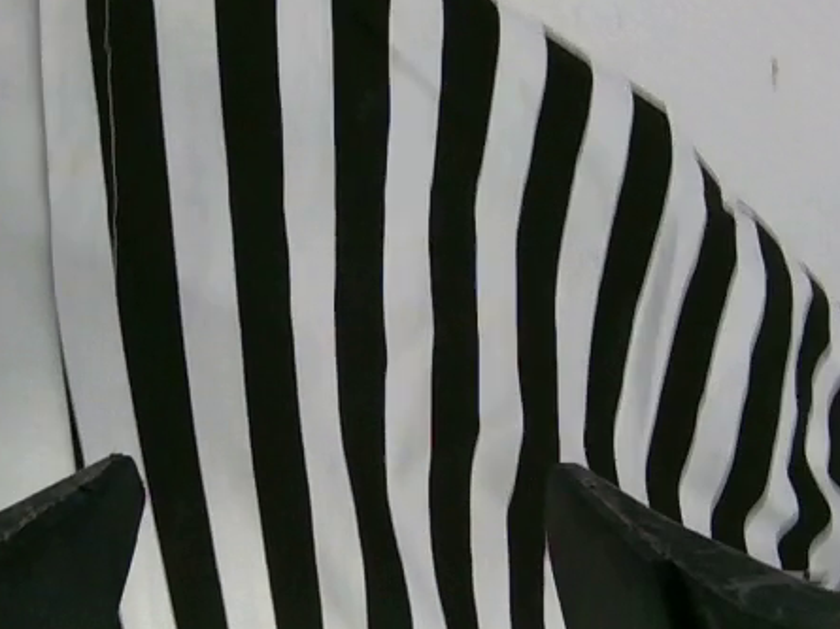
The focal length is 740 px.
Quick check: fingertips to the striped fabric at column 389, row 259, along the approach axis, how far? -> 13.1 cm
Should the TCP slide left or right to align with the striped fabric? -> right
